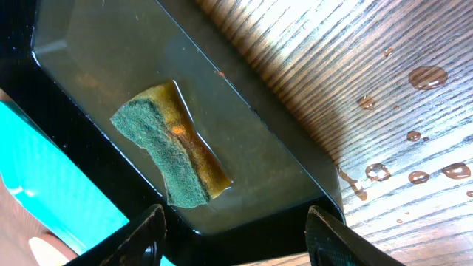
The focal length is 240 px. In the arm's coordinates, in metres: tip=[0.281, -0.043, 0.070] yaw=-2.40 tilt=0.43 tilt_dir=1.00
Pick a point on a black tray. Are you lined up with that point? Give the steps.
Black tray: pixel (288, 137)
Going straight down, the gripper lands at: (283, 130)
Gap right in the image ≈ 0.008 m
Gap up in the image ≈ 0.012 m, ignoring height (the point only appears below the landing spot because of the viewpoint)
Image right, in the arm's axes = (cos(yaw), sin(yaw)) = (cos(-2.40), sin(-2.40)) = (-0.737, -0.675)
Image up, in the arm's axes = (-sin(yaw), cos(yaw)) = (0.675, -0.737)
Move = gap right × image right + gap up × image up = 0.008 × (-0.737, -0.675) + 0.012 × (0.675, -0.737) = (0.002, -0.014) m
Target = tip + move = (0.281, -0.043) + (0.002, -0.014) = (0.283, -0.057) m
Distance to move = √(0.002² + (-0.014)²) = 0.014 m
Lined up (within 0.02 m)? 0.014 < 0.02, so yes
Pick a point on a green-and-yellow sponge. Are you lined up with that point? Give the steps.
Green-and-yellow sponge: pixel (174, 140)
Going straight down, the gripper lands at: (283, 130)
Gap right in the image ≈ -0.069 m
Gap up in the image ≈ -0.012 m
Image right, in the arm's axes = (cos(yaw), sin(yaw)) = (cos(-2.40), sin(-2.40)) = (-0.737, -0.675)
Image up, in the arm's axes = (-sin(yaw), cos(yaw)) = (0.675, -0.737)
Move = gap right × image right + gap up × image up = -0.069 × (-0.737, -0.675) + (-0.012) × (0.675, -0.737) = (0.043, 0.055) m
Target = tip + move = (0.281, -0.043) + (0.043, 0.055) = (0.324, 0.012) m
Distance to move = √(0.043² + 0.055²) = 0.070 m
Lined up (within 0.02 m)? 0.070 ≥ 0.02, so no
